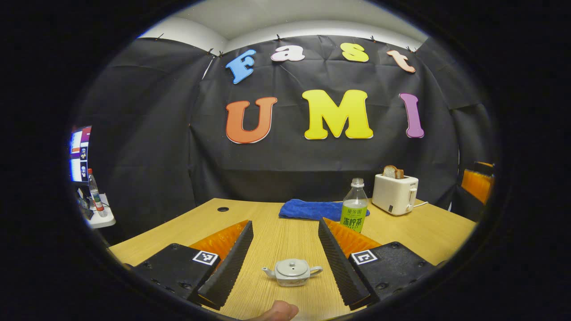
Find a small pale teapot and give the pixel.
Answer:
[292, 273]

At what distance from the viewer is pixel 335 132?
2.103 feet

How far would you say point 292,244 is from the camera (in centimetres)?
33.1

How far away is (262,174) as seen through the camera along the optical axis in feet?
2.293

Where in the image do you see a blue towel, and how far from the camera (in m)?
(312, 209), 0.517 m

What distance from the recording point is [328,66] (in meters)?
0.646

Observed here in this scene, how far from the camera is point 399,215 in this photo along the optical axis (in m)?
0.389

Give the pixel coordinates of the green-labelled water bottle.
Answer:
[354, 213]

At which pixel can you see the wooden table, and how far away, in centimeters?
[276, 232], 40.5 centimeters

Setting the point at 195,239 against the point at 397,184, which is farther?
the point at 397,184

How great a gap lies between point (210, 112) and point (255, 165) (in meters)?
0.503

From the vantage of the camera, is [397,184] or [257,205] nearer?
[397,184]

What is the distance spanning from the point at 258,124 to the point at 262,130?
0.055 m

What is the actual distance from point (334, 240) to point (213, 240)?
0.101 meters

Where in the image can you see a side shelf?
[95, 214]

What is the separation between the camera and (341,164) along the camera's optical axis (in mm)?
631

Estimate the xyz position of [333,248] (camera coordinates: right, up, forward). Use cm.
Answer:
(3.8, -7.6, 9.0)

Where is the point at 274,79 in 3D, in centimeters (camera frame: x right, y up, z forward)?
(-6.6, 59.1, 73.0)

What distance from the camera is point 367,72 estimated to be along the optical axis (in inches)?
23.09

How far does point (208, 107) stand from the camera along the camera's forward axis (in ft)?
2.520

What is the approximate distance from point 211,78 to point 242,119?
554mm

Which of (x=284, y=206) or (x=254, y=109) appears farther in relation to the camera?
(x=254, y=109)

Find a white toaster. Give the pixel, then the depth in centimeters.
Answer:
(395, 193), 39.9 centimeters
